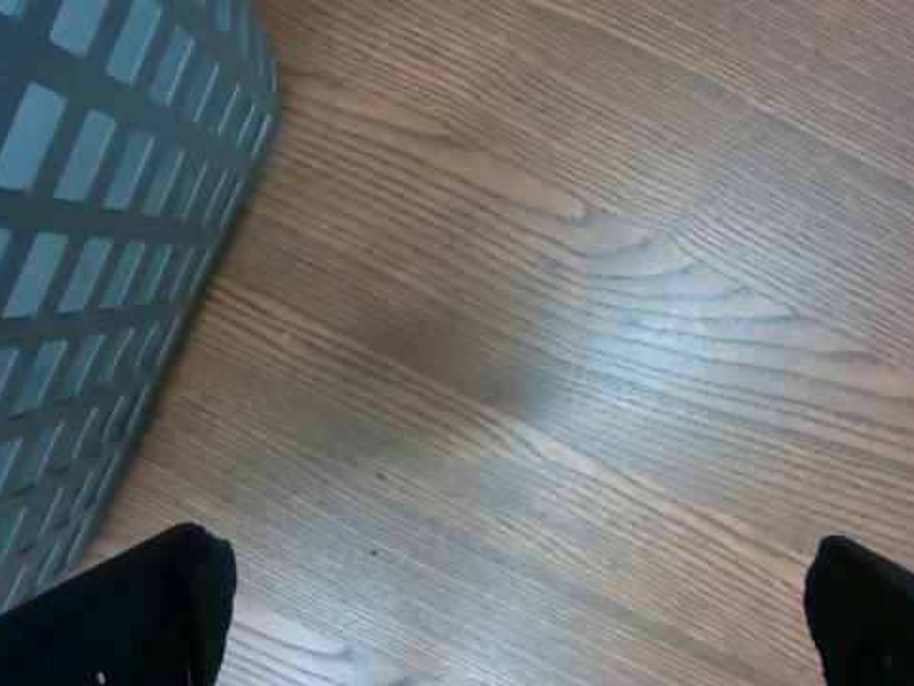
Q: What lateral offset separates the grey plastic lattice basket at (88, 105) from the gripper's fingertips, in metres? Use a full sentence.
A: In the left-right direction, the grey plastic lattice basket at (88, 105) is displaced from the claw by 0.115 m to the left.
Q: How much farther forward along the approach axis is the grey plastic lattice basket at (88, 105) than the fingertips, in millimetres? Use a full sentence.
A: The gripper's remaining advance to be level with the grey plastic lattice basket at (88, 105) is 106 mm.
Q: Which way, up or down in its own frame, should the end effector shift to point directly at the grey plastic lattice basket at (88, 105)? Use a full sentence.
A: For pointing at the grey plastic lattice basket at (88, 105), the required vertical shift in the gripper's own frame is up.
